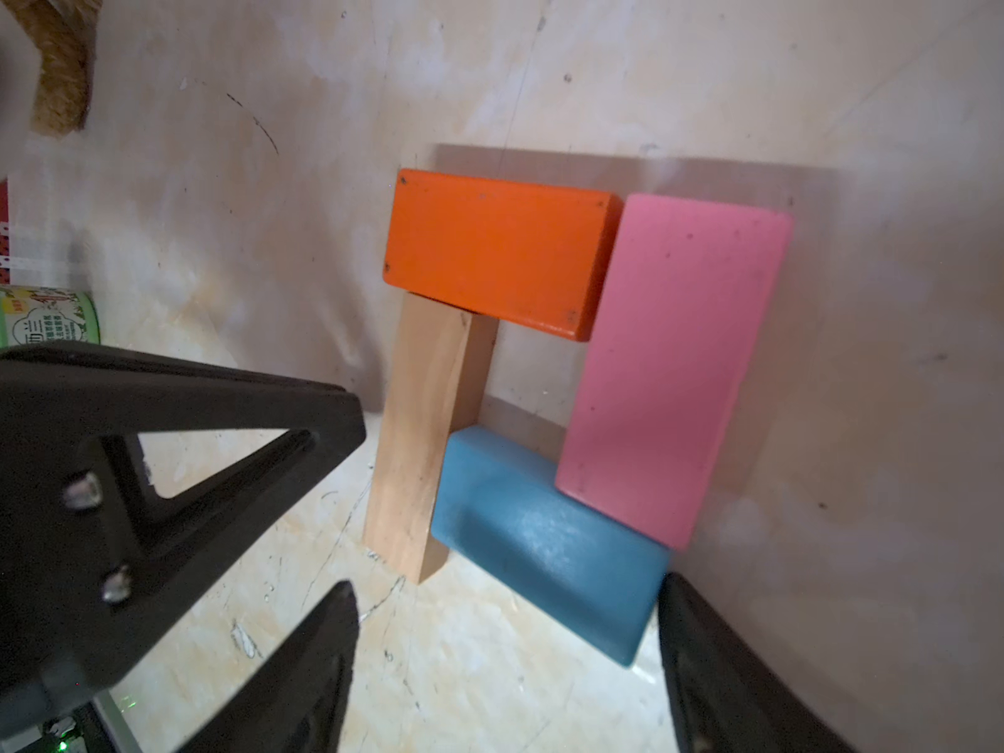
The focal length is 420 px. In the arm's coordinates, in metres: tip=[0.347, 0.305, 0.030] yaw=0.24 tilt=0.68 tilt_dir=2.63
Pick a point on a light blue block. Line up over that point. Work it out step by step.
Light blue block: at (538, 555)
Spot straight below the gripper: (519, 594)
Error right in the picture ≈ 0.006 m
Error up in the picture ≈ 0.010 m
Picture right, in the arm's axes = (cos(yaw), sin(yaw)) = (cos(0.24), sin(0.24)) = (0.971, 0.238)
Picture up, in the arm's axes = (-sin(yaw), cos(yaw)) = (-0.238, 0.971)
Move = error right * picture right + error up * picture up = 0.006 * (0.971, 0.238) + 0.010 * (-0.238, 0.971) = (0.003, 0.011) m
New position = tip + move = (0.347, 0.305) + (0.003, 0.011) = (0.350, 0.316) m
Distance to move = sqrt(0.003^2 + 0.011^2) = 0.011 m
Lined up before moving (within 0.02 m)? 0.011 < 0.02, so yes
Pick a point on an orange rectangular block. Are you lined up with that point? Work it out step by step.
Orange rectangular block: at (496, 251)
Spot straight below the gripper: (519, 594)
Error right in the picture ≈ -0.004 m
Error up in the picture ≈ 0.076 m
Picture right, in the arm's axes = (cos(yaw), sin(yaw)) = (cos(0.24), sin(0.24)) = (0.971, 0.238)
Picture up, in the arm's axes = (-sin(yaw), cos(yaw)) = (-0.238, 0.971)
Move = error right * picture right + error up * picture up = -0.004 * (0.971, 0.238) + 0.076 * (-0.238, 0.971) = (-0.022, 0.073) m
New position = tip + move = (0.347, 0.305) + (-0.022, 0.073) = (0.325, 0.378) m
Distance to move = sqrt((-0.022)^2 + 0.073^2) = 0.076 m
Lined up (within 0.02 m)? 0.076 >= 0.02, so no
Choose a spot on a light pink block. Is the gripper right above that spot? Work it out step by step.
Light pink block: at (676, 366)
Spot straight below the gripper: (519, 594)
Error right in the picture ≈ 0.035 m
Error up in the picture ≈ 0.051 m
Picture right, in the arm's axes = (cos(yaw), sin(yaw)) = (cos(0.24), sin(0.24)) = (0.971, 0.238)
Picture up, in the arm's axes = (-sin(yaw), cos(yaw)) = (-0.238, 0.971)
Move = error right * picture right + error up * picture up = 0.035 * (0.971, 0.238) + 0.051 * (-0.238, 0.971) = (0.022, 0.058) m
New position = tip + move = (0.347, 0.305) + (0.022, 0.058) = (0.369, 0.363) m
Distance to move = sqrt(0.022^2 + 0.058^2) = 0.062 m
Lined up (within 0.02 m)? 0.062 >= 0.02, so no
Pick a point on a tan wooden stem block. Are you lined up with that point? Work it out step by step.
Tan wooden stem block: at (423, 443)
Spot straight below the gripper: (519, 594)
Error right in the picture ≈ -0.030 m
Error up in the picture ≈ 0.031 m
Picture right, in the arm's axes = (cos(yaw), sin(yaw)) = (cos(0.24), sin(0.24)) = (0.971, 0.238)
Picture up, in the arm's axes = (-sin(yaw), cos(yaw)) = (-0.238, 0.971)
Move = error right * picture right + error up * picture up = -0.030 * (0.971, 0.238) + 0.031 * (-0.238, 0.971) = (-0.037, 0.023) m
New position = tip + move = (0.347, 0.305) + (-0.037, 0.023) = (0.310, 0.328) m
Distance to move = sqrt((-0.037)^2 + 0.023^2) = 0.044 m
Lined up (within 0.02 m)? 0.044 >= 0.02, so no
